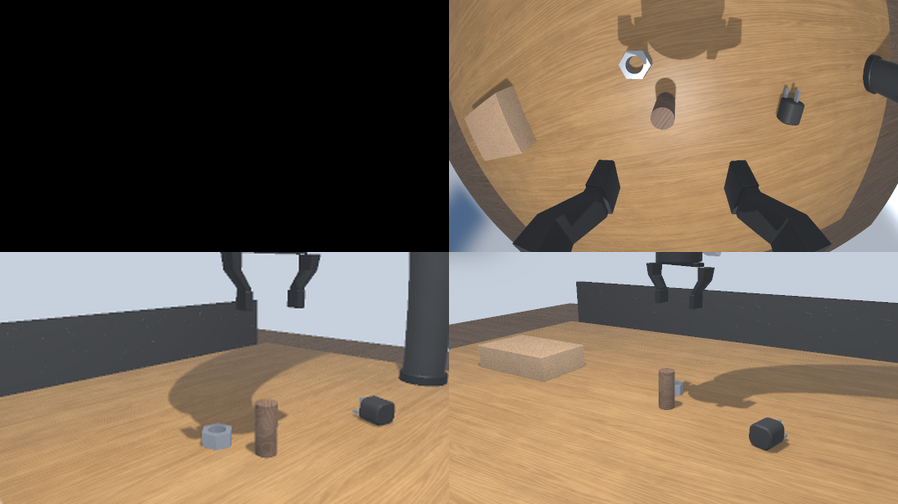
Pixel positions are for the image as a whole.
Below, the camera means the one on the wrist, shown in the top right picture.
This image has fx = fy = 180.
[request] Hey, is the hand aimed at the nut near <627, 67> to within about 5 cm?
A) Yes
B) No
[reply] B)
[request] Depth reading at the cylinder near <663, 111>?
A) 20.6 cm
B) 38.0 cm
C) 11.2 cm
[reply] A)
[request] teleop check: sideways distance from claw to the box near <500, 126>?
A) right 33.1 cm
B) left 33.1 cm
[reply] B)
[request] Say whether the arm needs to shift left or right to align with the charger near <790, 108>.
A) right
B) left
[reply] A)
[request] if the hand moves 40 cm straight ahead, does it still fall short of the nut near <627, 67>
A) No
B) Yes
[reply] A)
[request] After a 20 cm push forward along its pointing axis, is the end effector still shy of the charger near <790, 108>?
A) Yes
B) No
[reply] B)
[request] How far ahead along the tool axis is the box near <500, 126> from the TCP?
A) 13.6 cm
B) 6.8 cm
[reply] A)
